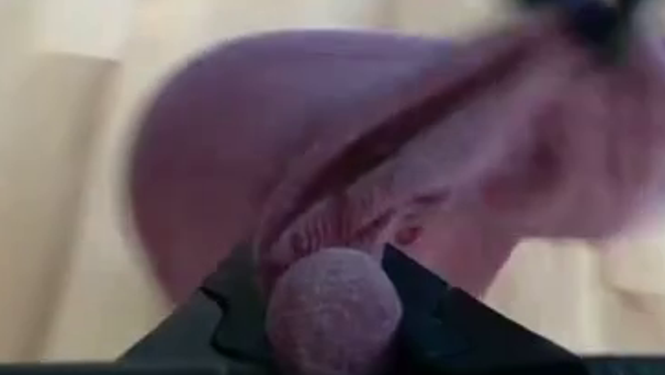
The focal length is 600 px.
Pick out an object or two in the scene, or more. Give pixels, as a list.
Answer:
- hat (283, 133)

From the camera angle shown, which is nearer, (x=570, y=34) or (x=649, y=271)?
(x=570, y=34)

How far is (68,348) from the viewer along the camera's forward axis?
0.756ft

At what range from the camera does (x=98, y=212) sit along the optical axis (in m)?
0.247

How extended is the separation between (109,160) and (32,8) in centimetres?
9.0

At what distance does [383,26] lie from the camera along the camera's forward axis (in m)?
0.297

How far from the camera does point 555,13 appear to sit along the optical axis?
109 millimetres

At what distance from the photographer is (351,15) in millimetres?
296

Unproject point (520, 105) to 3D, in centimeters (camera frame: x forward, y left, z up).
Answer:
(11.5, -3.5, 1.6)

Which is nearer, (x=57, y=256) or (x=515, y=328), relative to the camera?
(x=515, y=328)

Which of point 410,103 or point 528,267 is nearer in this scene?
point 410,103

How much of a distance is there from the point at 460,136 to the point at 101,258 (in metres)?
0.182

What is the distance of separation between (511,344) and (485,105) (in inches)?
2.16

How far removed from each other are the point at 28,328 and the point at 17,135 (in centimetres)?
8.4

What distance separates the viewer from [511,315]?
10.42 inches

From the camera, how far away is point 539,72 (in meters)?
0.112

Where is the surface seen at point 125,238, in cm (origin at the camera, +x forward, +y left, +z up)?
(24.6, 8.8, -2.1)

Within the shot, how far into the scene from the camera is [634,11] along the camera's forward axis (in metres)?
0.103
